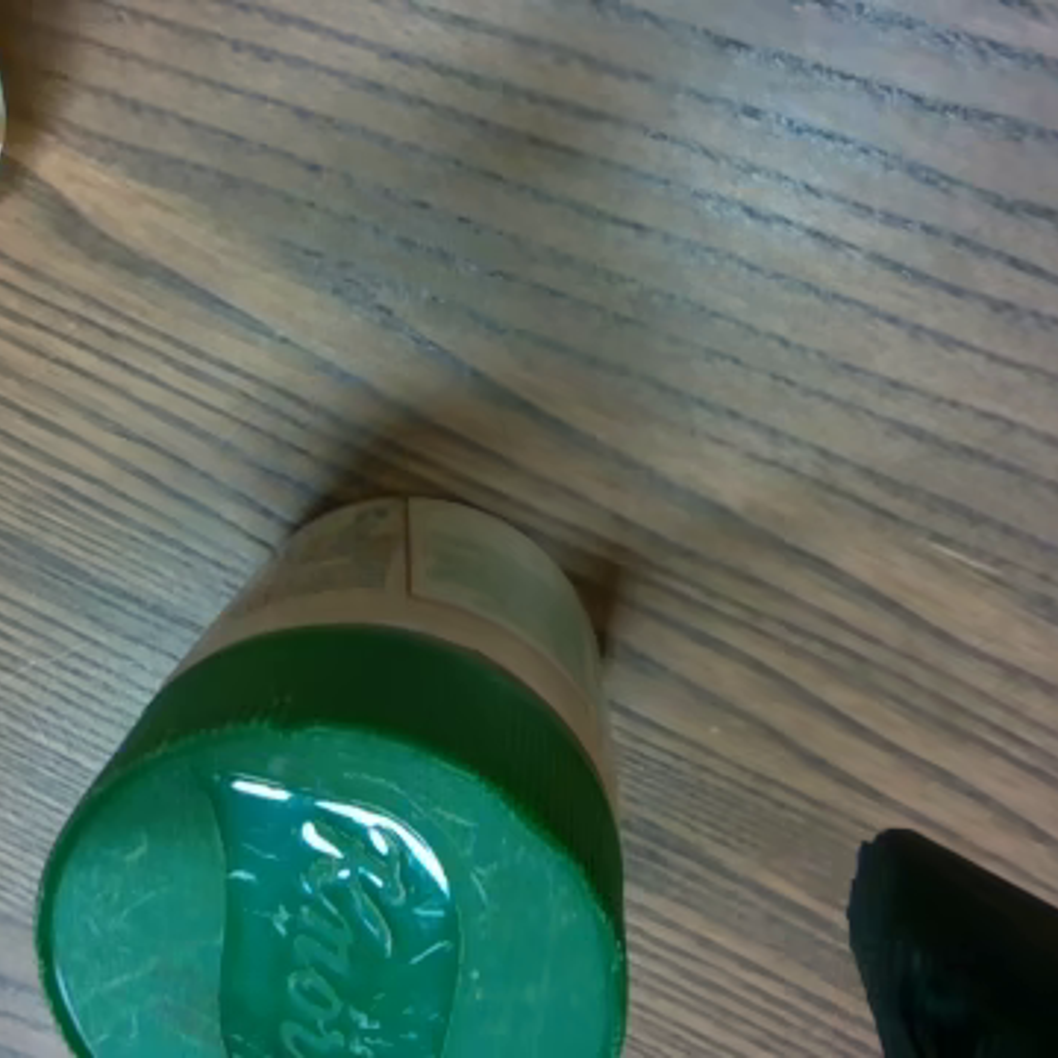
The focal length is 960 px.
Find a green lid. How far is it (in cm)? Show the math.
Pixel: (333, 880)
Opposite edges: (60, 841), (615, 841)
Apparent size = 615 - 60 = 555 px
Real size ≈ 5.9 cm
Depth = focal length · real size / apparent size = 960 · 5.9 / 555 = 10.2 cm
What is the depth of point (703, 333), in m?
0.158
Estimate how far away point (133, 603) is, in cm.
18.8
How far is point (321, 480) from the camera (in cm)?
17.5
